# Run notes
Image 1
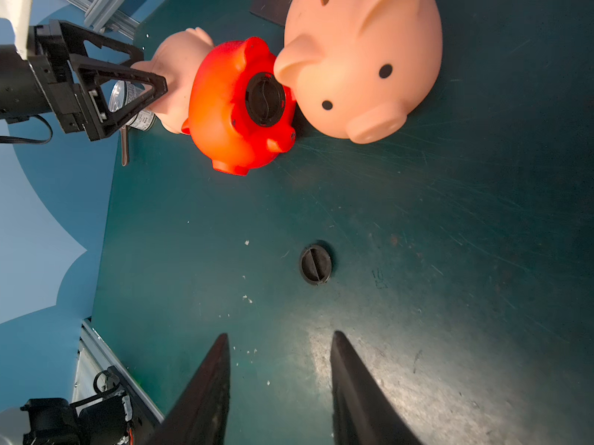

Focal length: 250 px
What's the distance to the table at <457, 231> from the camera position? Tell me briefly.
19.1 cm.
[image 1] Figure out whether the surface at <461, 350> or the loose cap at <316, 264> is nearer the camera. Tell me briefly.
The surface at <461, 350>.
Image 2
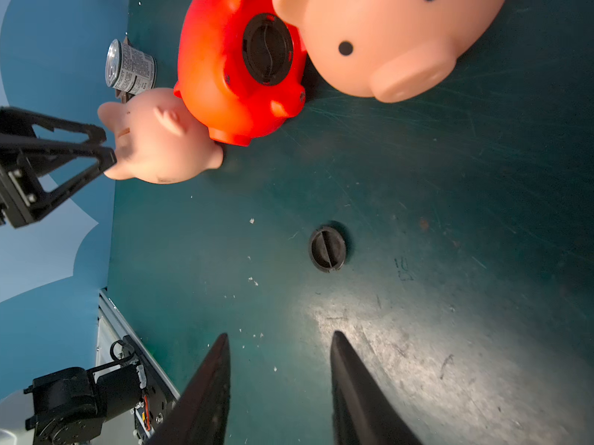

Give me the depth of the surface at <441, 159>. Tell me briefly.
About 17.0 cm.
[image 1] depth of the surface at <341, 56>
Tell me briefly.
Somewhere near 14.5 cm.
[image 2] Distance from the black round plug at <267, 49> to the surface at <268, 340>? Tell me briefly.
Looks like 24.6 cm.
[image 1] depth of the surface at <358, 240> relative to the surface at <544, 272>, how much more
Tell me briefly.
Just about 6.2 cm.
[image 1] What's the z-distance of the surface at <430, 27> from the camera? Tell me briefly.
Depth: 14.6 cm.
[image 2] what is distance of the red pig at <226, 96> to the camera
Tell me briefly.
Somewhere near 18.4 cm.
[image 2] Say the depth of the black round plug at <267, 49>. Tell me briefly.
It's about 18.4 cm away.
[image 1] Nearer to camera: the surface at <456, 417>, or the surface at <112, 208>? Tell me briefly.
The surface at <456, 417> sits closer.
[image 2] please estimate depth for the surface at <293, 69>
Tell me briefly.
That's 20.1 cm.
